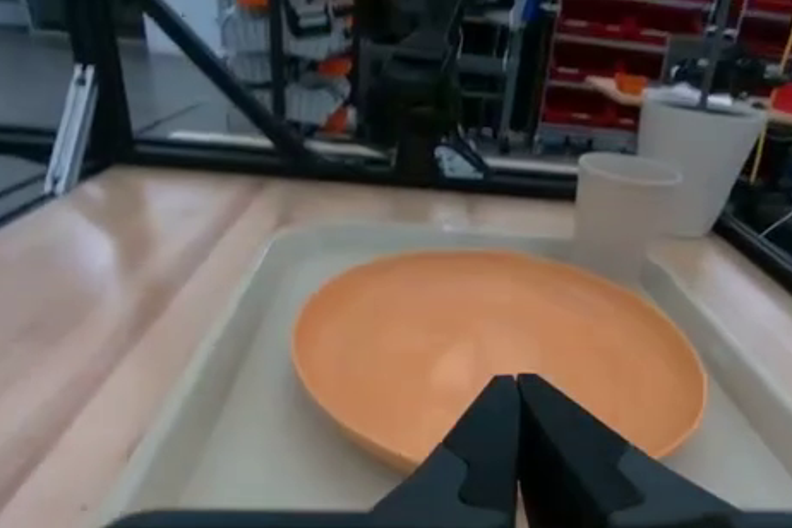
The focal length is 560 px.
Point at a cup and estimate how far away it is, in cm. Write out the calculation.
Pixel: (630, 184)
Endpoints: (579, 198), (660, 230)
Span in pixels = sqrt((660 - 579)**2 + (230 - 198)**2) = 87 px
Physical span ~ 6.9 cm
Depth = focal length * physical span / span in pixels = 560 * 6.9 / 87 = 44.4 cm
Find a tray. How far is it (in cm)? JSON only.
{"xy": [244, 450], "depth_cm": 27.4}
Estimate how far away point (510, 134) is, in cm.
377.8
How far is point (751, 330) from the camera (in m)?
0.451
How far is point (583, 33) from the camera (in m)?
3.444
